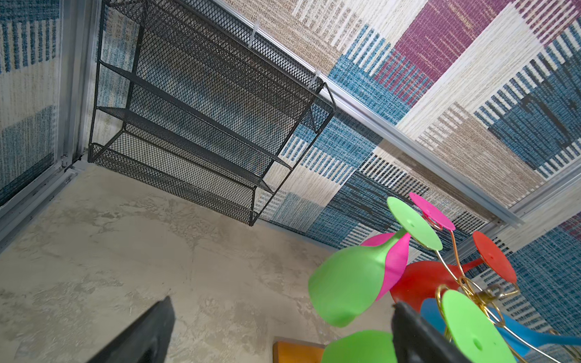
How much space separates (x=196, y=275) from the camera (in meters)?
0.445

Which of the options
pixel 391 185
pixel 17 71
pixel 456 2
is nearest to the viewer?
pixel 17 71

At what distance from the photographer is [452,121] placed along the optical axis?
1.909 ft

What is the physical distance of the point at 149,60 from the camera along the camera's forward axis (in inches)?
16.70

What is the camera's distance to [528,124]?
1.986 feet

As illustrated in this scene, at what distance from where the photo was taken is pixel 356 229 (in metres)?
0.782

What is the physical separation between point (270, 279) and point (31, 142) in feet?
1.731

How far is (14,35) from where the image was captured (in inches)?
11.62

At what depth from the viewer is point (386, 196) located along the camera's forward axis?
717 millimetres

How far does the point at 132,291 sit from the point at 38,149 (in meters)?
0.327

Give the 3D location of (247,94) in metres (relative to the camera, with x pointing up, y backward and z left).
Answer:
(0.171, -0.484, 0.091)

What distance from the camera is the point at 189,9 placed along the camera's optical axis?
1.208ft

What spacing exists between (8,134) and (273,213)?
54.7 cm

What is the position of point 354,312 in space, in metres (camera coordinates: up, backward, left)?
(-0.166, -0.314, -0.086)

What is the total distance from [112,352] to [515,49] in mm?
732

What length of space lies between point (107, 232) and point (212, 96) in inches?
12.38

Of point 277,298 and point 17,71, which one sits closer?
point 17,71

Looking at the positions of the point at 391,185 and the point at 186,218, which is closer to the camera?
the point at 186,218

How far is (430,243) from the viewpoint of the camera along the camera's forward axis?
0.864 feet

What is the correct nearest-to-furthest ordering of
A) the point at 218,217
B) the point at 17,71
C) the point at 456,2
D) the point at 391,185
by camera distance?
the point at 17,71 < the point at 456,2 < the point at 218,217 < the point at 391,185

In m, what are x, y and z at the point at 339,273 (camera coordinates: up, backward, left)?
(-0.116, -0.310, -0.065)

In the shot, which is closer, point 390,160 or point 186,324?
point 186,324

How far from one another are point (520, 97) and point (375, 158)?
33.9 centimetres
